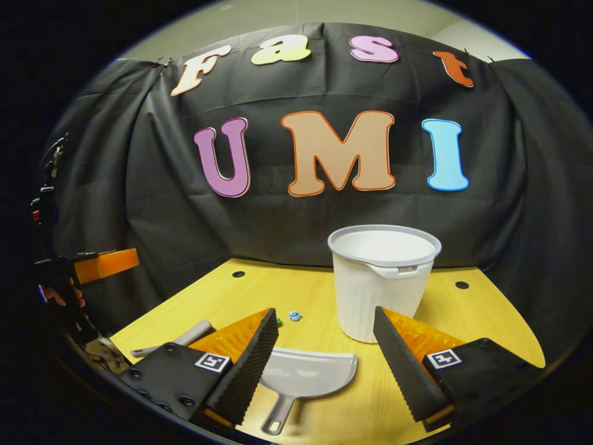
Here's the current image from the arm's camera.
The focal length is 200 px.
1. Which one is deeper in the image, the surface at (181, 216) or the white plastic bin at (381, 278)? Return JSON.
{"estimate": "surface at (181, 216)"}
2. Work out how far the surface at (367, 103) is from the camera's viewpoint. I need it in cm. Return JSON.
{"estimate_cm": 50.4}
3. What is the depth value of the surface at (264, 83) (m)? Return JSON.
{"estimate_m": 0.551}
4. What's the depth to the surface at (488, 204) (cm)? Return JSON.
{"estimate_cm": 44.7}
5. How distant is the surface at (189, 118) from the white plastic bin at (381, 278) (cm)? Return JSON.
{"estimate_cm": 80.8}
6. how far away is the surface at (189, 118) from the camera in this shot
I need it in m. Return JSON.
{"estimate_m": 0.560}
